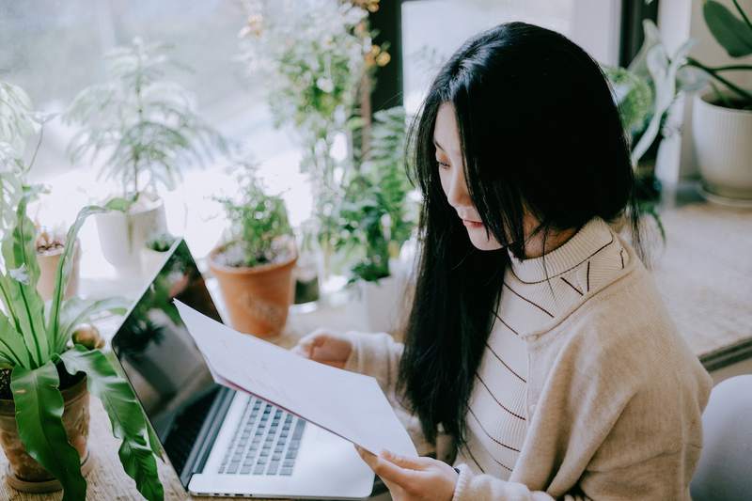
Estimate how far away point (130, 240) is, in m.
1.30
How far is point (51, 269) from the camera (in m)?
1.20
